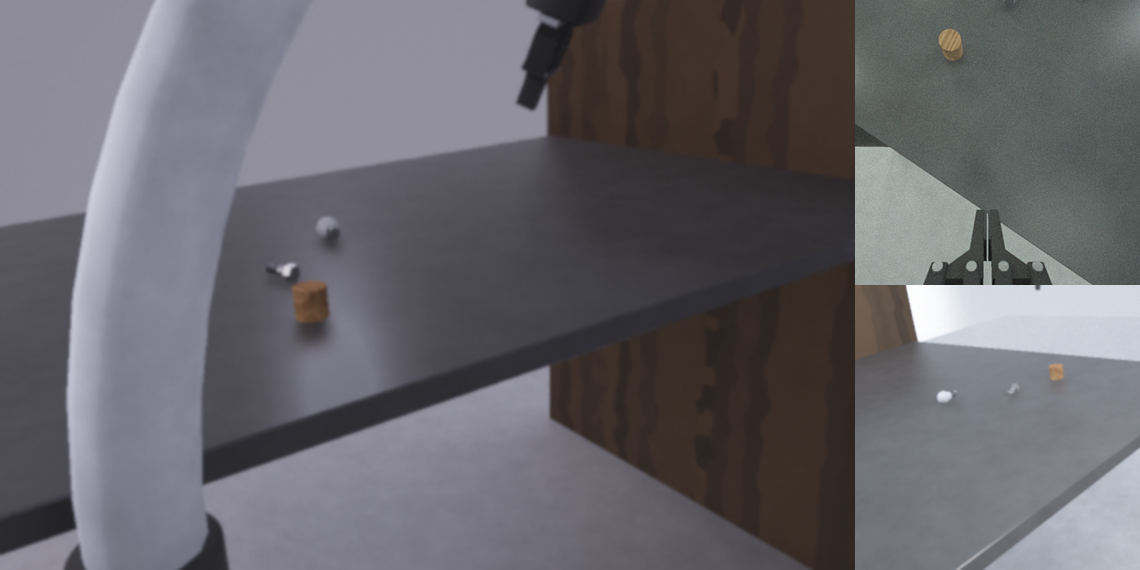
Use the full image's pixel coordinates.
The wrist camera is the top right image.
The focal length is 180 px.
Of the cylinder near (951, 44) and pixel (1110, 55), the lower depth value goes to the cylinder near (951, 44).
Pixel (939, 6) lies at roughly 33.7 centimeters from the camera.
Straight-line distance, the cylinder near (951, 44) to pixel (939, 6): 10.1 centimeters.
Along the camera's viewing axis, pixel (1126, 192) is 36.1 centimeters out.
The actual distance between pixel (1126, 192) and pixel (1084, 156) is close to 10.3 centimeters.
